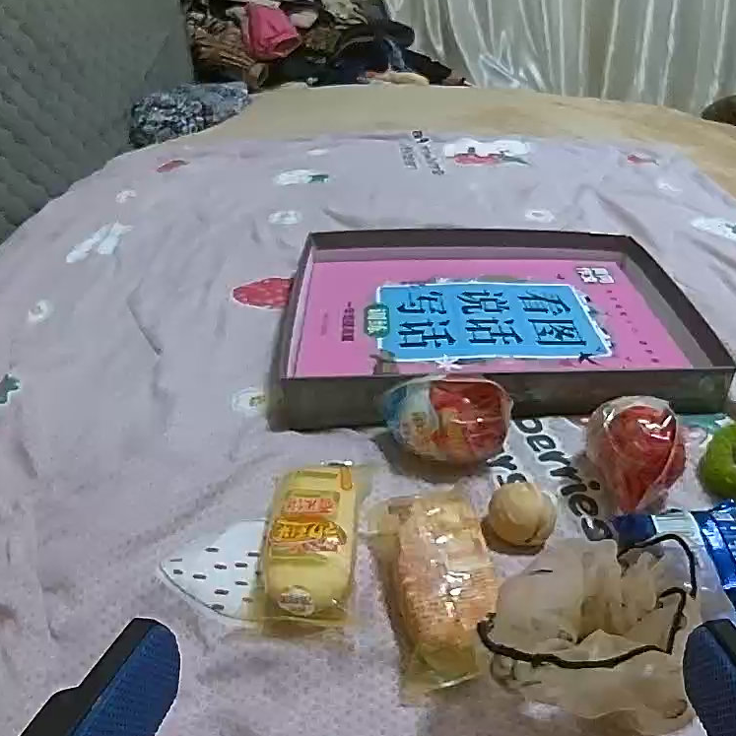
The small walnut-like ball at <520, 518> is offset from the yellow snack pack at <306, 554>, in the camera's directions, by 9.5 cm to the right, 1.2 cm up and 3.1 cm forward.
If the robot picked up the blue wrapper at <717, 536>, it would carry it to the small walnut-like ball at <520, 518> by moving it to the left in the frame.
